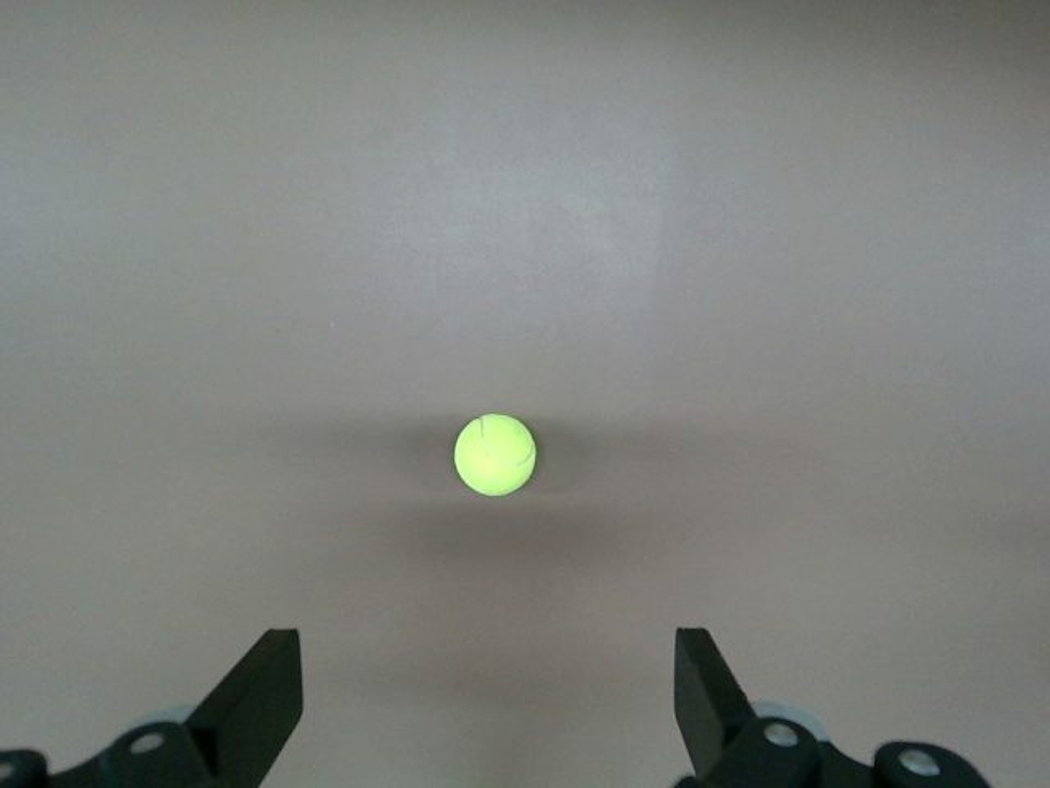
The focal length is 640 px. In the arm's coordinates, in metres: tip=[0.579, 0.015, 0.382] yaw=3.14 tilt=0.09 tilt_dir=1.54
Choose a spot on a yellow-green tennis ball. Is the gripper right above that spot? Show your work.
Yellow-green tennis ball: pixel (494, 447)
Going straight down, the gripper lands at: (518, 396)
Gap right in the picture ≈ -0.016 m
Gap up in the picture ≈ -0.023 m
Picture right, in the arm's axes = (cos(yaw), sin(yaw)) = (cos(3.14), sin(3.14)) = (-1.000, 0.002)
Picture up, in the arm's axes = (-sin(yaw), cos(yaw)) = (-0.002, -1.000)
Move = gap right × picture right + gap up × picture up = -0.016 × (-1.000, 0.002) + (-0.023) × (-0.002, -1.000) = (0.016, 0.023) m
Goal = tip + move = (0.579, 0.015) + (0.016, 0.023) = (0.595, 0.038) m
Length of the move = √(0.016² + 0.023²) = 0.028 m
Lined up (within 0.02 m)? 0.028 ≥ 0.02, so no
